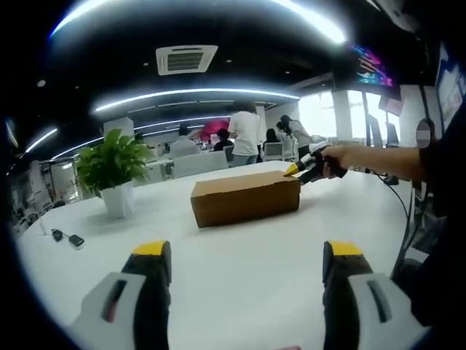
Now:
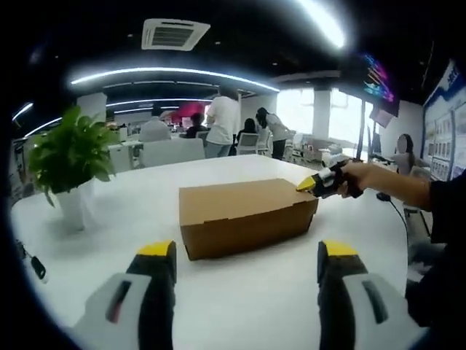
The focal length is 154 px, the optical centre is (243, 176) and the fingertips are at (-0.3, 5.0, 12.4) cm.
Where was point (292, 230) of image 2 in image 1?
[284, 206]
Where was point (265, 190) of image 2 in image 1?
[259, 178]
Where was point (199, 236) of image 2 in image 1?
[205, 207]
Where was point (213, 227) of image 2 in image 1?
[214, 199]
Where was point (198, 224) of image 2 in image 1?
[201, 196]
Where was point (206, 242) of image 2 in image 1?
[212, 212]
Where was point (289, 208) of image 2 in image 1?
[272, 186]
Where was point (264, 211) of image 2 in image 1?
[252, 187]
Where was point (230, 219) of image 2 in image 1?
[224, 192]
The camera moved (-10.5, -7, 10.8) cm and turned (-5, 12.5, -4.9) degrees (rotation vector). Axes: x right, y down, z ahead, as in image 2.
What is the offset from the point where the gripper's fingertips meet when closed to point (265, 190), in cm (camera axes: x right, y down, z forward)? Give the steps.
Match in image 1: (259, 178)
Lens distortion: small
Corrected for the turn = (259, 178) rotated by (5, -12.5, 4.9) degrees = (226, 164)
Parallax in x = 226 - 265 = -39 px
Pixels from centre = 226 - 243 = -17 px
Depth = (focal length × move right - pixels from centre × move ahead) / parallax = (154 × (-10.5) - (-17) × 10.8) / (-39) = (-1617 - (-183.6)) / (-39) = -1433.4 / (-39) = 36.8 cm
Right of the camera = (x - centre x) × depth / focal length = (265 - 243) × 36.8 / 154 = 5.3 cm
Down from the camera = (y - centre y) × depth / focal length = (190 - 176) × 36.8 / 154 = 3.3 cm
From the fingertips = (right, down, depth) - fingertips = (5.3, 3.3, 36.8) - (-0.3, 5.0, 12.4) = (5.6, -1.7, 24.4) cm
Between the fingers? no
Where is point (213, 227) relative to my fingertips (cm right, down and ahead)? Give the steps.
Match in image 1: (214, 199)
Lens distortion: small
Corrected for the turn = (214, 199) rotated by (5, -12.5, 4.9) degrees = (176, 182)
Parallax in y = 182 - 227 = -45 px
Pixels from centre = 182 - 176 = 6 px
Depth = (focal length × move down - pixels from centre × move ahead) / parallax = (154 × (-7) - 6 × 10.8) / (-45) = (-1078 - 64.8) / (-45) = -1142.8 / (-45) = 25.4 cm
Right of the camera ≈ -5.1 cm
Down from the camera ≈ 8.7 cm
From the fingertips = (right, down, depth) - fingertips = (-5.1, 8.7, 25.4) - (-0.3, 5.0, 12.4) = (-4.8, 3.7, 13.0) cm
Between the fingers? no
